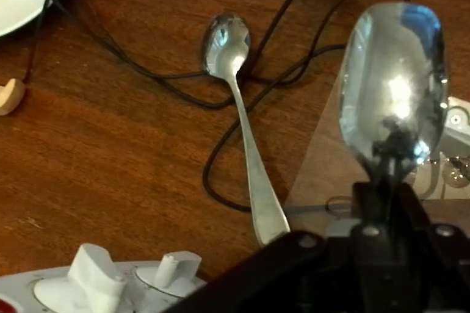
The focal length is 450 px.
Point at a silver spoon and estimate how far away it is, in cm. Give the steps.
Location: (394, 75)
Endpoints: (391, 3), (391, 187)
Size in the image = 187 - 3 = 184 px
Physical size: about 6.5 cm
Distance from the camera = focal length * physical size / size in the image = 450 * 6.5 / 184 = 15.9 cm
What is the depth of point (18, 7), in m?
0.376
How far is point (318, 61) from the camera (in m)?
0.335
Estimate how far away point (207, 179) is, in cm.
33.6
